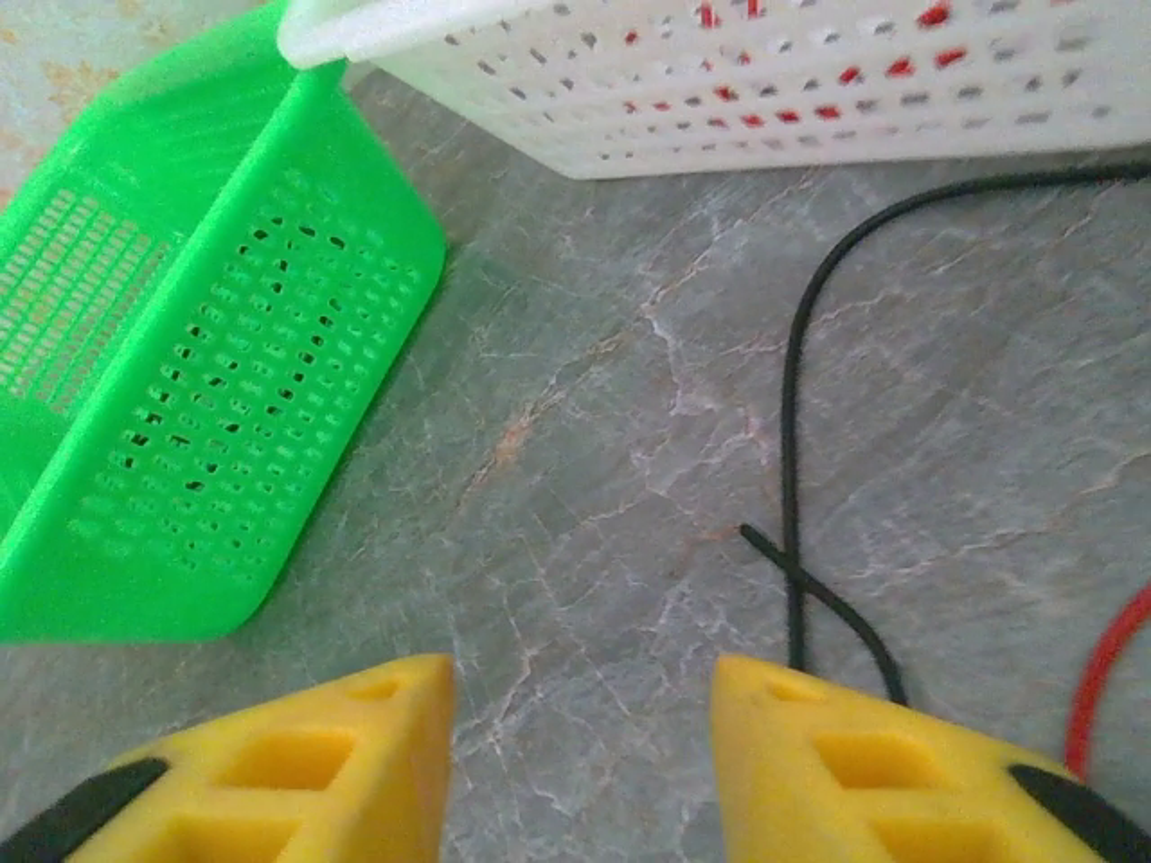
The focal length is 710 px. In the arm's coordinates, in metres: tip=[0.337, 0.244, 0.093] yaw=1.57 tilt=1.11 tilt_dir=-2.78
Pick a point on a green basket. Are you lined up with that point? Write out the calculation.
Green basket: pixel (222, 259)
Where the gripper would land if it went straight down: (798, 746)
Error right in the picture ~ -0.113 m
Error up in the picture ~ 0.126 m
Picture right, in the arm's axes = (cos(yaw), sin(yaw)) = (cos(1.57), sin(1.57)) = (0.001, 1.000)
Picture up, in the arm's axes = (-sin(yaw), cos(yaw)) = (-1.000, 0.001)
Move = error right * picture right + error up * picture up = -0.113 * (0.001, 1.000) + 0.126 * (-1.000, 0.001) = (-0.126, -0.113) m
New position = tip + move = (0.337, 0.244) + (-0.126, -0.113) = (0.211, 0.131) m
Length of the move = sqrt((-0.126)**2 + (-0.113)**2) = 0.169 m
Lined up (within 0.02 m)? 0.169 >= 0.02, so no
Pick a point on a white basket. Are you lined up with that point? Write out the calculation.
White basket: pixel (605, 88)
Where the gripper would land if it went straight down: (798, 746)
Error right in the picture ~ -0.004 m
Error up in the picture ~ 0.155 m
Picture right, in the arm's axes = (cos(yaw), sin(yaw)) = (cos(1.57), sin(1.57)) = (0.001, 1.000)
Picture up, in the arm's axes = (-sin(yaw), cos(yaw)) = (-1.000, 0.001)
Move = error right * picture right + error up * picture up = -0.004 * (0.001, 1.000) + 0.155 * (-1.000, 0.001) = (-0.155, -0.004) m
New position = tip + move = (0.337, 0.244) + (-0.155, -0.004) = (0.182, 0.240) m
Length of the move = sqrt((-0.155)**2 + (-0.004)**2) = 0.155 m
Lined up (within 0.02 m)? 0.155 >= 0.02, so no
